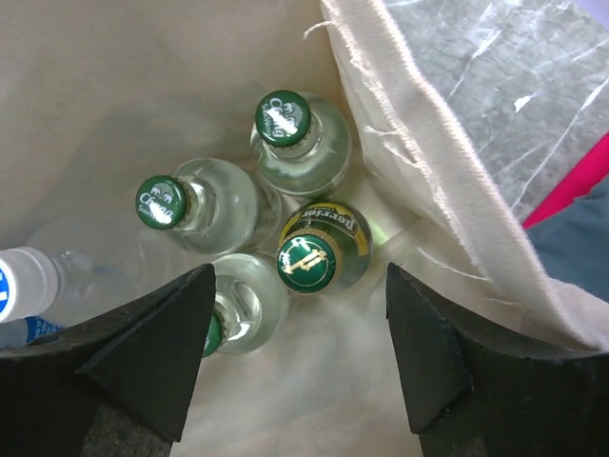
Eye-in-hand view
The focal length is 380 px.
How many inches is the Perrier bottle from the camera along each axis? The axes are x right, y down, z forward; give signed x, y, z. Answer: (0.2, 0.5, 6.3)
